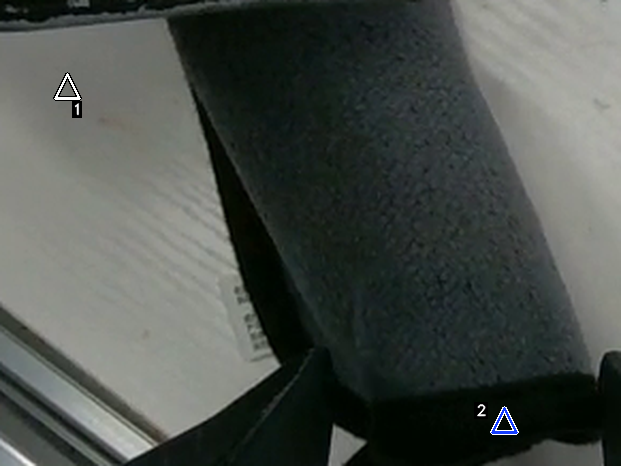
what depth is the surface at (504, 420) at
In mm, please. 142 millimeters
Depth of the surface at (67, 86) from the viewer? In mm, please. 227 millimeters
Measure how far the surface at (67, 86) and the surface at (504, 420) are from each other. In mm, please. 144 millimeters
